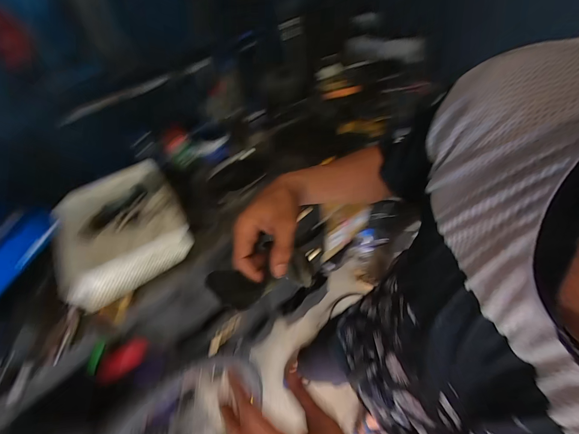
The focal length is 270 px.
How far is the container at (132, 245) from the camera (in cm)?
68.9
